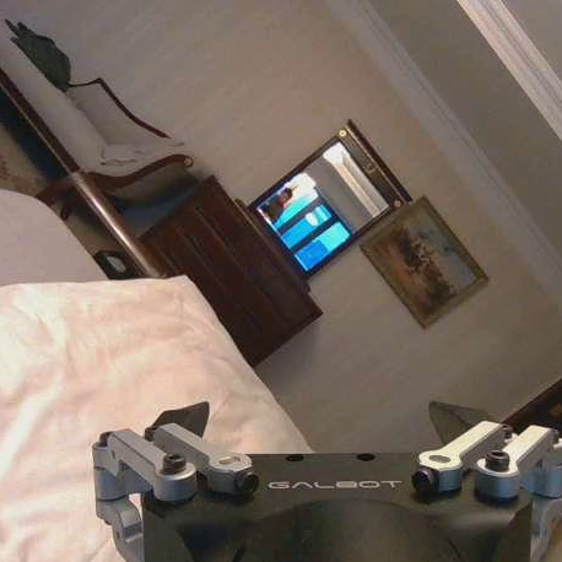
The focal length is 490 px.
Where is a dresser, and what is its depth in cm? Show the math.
Pixel: (211, 242)
Endpoints: (178, 208), (290, 336)
Size in pixels = sqrt((290 - 178)^2 + (336 - 208)^2) = 170 px
Real size: about 110.4 cm
Distance from the camera = focal length * real size / size in pixels = 490 * 110.4 / 170 = 318.2 cm
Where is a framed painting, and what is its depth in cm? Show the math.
Pixel: (416, 252)
Endpoints: (390, 219), (457, 304)
Size in pixels = sqrt((457 - 390)^2 + (304 - 219)^2) = 108 px
Real size: about 81.0 cm
Distance from the camera = focal length * real size / size in pixels = 490 * 81.0 / 108 = 367.5 cm
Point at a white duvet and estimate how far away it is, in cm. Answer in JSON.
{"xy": [15, 373], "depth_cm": 63.6}
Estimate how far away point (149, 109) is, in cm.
353.5
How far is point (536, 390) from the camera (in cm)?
366.9
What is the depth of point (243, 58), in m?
3.496
